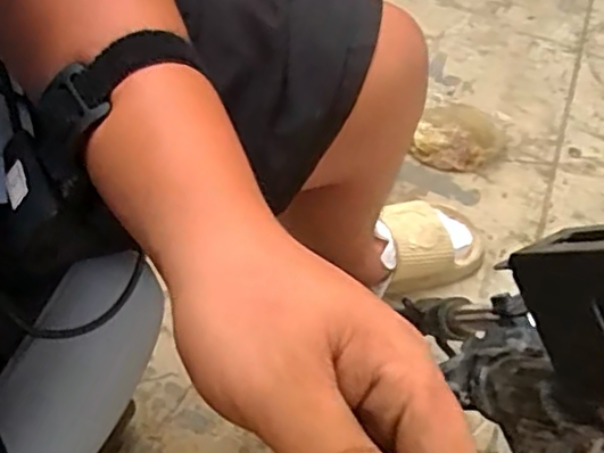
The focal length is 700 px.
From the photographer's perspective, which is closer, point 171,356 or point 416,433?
point 416,433

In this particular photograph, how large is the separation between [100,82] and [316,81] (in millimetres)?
189

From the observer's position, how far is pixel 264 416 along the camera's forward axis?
21.2 cm

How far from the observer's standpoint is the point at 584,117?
3.665 ft

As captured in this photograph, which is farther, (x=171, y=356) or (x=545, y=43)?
(x=545, y=43)

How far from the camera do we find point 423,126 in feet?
3.460

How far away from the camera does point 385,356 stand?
218mm

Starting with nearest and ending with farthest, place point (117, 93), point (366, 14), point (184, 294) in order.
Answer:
point (184, 294) < point (117, 93) < point (366, 14)

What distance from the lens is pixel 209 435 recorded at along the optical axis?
2.800ft

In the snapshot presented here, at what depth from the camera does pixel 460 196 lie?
102.3 cm

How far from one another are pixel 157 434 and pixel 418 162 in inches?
20.76

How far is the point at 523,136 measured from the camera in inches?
43.02

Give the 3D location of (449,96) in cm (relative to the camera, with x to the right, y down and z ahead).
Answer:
(22.9, -20.3, 108.7)

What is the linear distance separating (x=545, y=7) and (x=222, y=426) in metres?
0.882

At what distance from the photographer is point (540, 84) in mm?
1137

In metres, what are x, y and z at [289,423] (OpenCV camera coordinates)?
(-0.004, 0.057, 0.209)

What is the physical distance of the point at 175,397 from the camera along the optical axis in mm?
869

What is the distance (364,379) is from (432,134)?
2.854ft

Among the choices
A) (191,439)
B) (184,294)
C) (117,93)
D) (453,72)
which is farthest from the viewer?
(453,72)

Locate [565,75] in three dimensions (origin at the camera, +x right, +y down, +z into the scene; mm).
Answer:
(429, -247, 1150)

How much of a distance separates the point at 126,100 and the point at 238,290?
106 mm

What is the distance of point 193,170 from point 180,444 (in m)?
0.654
